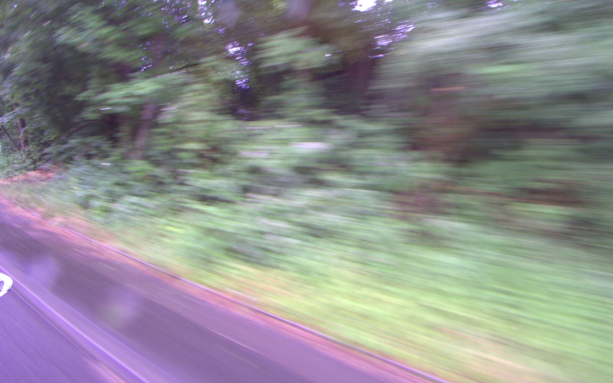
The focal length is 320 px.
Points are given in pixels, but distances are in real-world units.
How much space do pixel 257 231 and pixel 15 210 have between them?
8.59 m

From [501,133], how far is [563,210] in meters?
1.39

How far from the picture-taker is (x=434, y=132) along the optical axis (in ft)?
17.5

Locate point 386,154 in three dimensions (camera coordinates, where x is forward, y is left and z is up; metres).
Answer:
(5.35, -1.34, 0.74)

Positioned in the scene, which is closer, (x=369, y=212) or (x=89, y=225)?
(x=369, y=212)

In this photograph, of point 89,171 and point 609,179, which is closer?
point 609,179

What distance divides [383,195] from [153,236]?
409 centimetres

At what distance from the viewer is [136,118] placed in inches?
298

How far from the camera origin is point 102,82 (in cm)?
711

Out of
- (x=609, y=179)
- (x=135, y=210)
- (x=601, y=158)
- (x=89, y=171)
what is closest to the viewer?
(x=609, y=179)

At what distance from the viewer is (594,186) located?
382cm

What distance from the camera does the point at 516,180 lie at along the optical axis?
13.9 ft

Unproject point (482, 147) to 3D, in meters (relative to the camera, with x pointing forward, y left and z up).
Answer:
(5.21, -2.89, 0.84)

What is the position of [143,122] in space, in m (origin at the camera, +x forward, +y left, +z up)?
(7.73, 4.03, 1.83)

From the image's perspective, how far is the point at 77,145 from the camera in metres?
9.22

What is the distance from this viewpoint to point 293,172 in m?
5.02

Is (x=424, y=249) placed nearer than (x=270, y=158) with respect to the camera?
No

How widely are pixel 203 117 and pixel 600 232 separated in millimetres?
6572

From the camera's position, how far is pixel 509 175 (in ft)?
15.1

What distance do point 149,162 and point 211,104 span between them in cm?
303

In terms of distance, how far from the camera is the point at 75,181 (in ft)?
26.2

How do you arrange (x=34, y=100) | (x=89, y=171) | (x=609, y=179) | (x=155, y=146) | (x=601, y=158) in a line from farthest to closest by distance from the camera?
(x=34, y=100) > (x=89, y=171) > (x=155, y=146) > (x=601, y=158) > (x=609, y=179)

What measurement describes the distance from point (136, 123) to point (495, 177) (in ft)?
25.8
